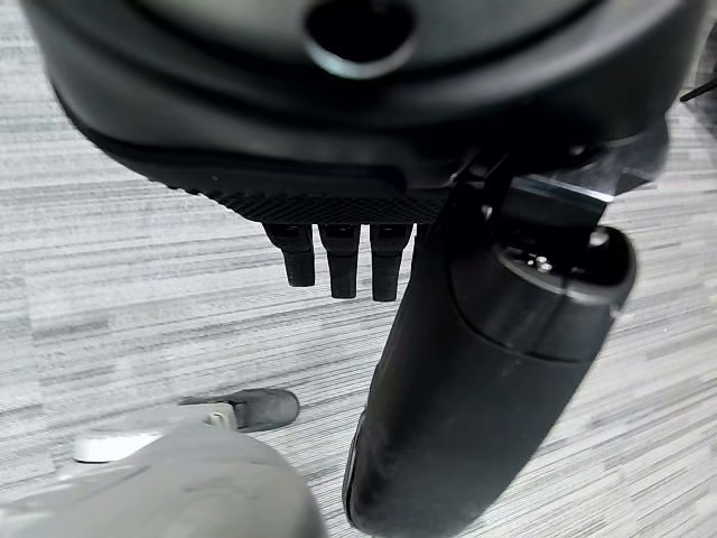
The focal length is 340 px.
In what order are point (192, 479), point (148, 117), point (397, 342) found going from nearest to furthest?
point (148, 117)
point (397, 342)
point (192, 479)

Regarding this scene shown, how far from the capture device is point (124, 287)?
1.665ft

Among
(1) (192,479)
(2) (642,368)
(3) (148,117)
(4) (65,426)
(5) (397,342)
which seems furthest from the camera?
(2) (642,368)

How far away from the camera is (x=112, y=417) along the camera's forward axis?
1.607ft

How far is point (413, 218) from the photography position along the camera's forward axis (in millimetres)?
80

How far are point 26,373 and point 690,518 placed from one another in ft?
4.770

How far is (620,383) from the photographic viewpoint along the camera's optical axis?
0.821 metres

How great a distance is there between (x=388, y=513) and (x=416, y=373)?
0.049 metres

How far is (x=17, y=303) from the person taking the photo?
0.468 meters

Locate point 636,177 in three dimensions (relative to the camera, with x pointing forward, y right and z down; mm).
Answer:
(54, 42, -17)

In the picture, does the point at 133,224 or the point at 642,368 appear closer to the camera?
the point at 133,224

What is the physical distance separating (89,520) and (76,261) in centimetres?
47.1

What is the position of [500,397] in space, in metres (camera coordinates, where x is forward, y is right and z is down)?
(0.063, 0.023, 0.021)

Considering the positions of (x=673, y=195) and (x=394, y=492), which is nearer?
(x=394, y=492)

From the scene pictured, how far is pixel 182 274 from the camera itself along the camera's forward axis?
53.2 cm

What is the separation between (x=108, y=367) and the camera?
493mm

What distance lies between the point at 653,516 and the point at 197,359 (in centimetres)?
109.7

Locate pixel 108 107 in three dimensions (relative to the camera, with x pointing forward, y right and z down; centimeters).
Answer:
(4.9, -3.9, -2.5)

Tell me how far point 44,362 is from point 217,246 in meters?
0.284

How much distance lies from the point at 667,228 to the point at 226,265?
1147mm

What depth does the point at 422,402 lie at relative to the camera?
69 mm

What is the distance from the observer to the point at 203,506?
0.181m
